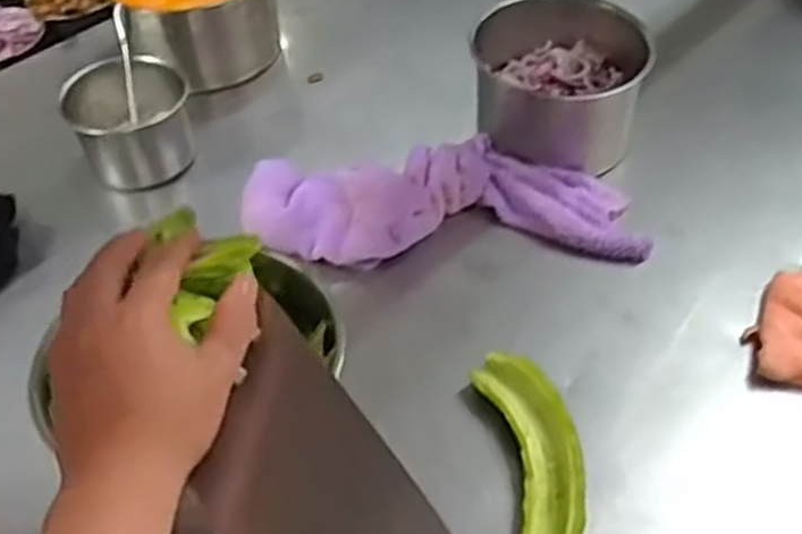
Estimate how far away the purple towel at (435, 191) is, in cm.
80.4
